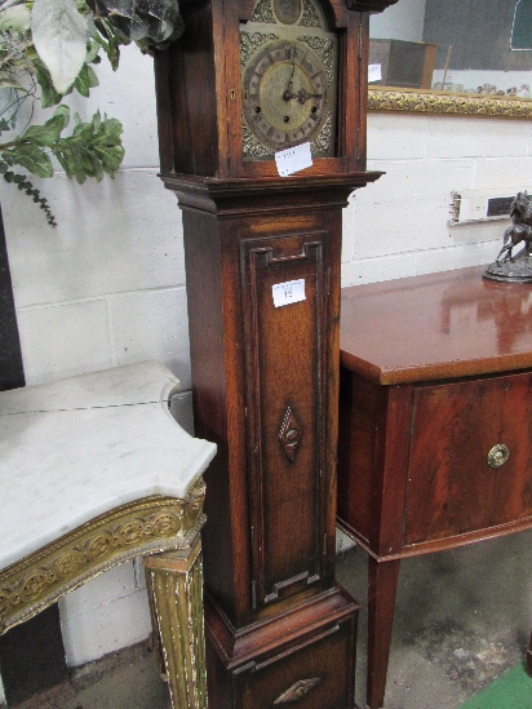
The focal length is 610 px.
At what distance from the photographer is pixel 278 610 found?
1.20m

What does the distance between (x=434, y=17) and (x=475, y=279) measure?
69 centimetres

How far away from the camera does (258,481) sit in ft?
3.52

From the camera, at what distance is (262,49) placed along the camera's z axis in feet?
2.82

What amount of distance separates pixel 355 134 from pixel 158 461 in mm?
596

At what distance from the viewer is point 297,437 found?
1.09 m

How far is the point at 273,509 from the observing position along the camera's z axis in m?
1.11

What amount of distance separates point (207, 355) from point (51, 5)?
0.59 metres

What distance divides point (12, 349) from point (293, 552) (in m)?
0.67

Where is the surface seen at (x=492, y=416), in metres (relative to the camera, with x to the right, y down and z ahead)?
(0.43, 0.12, 1.13)

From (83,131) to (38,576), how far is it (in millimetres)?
683

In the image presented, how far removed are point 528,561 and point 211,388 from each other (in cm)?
134

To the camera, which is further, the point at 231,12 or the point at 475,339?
the point at 475,339

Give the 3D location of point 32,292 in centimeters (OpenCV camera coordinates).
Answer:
(-46, -12, 120)

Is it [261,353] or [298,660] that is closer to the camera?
[261,353]

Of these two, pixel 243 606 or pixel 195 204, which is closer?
pixel 195 204

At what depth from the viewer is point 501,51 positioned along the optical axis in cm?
168

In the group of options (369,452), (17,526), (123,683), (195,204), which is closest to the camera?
(17,526)

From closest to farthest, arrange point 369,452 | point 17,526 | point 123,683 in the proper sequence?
point 17,526, point 369,452, point 123,683

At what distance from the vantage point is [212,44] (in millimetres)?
812

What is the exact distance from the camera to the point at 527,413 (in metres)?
1.15

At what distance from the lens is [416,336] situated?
1.20 m

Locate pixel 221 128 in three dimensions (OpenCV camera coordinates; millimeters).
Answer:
(-62, -316, 838)
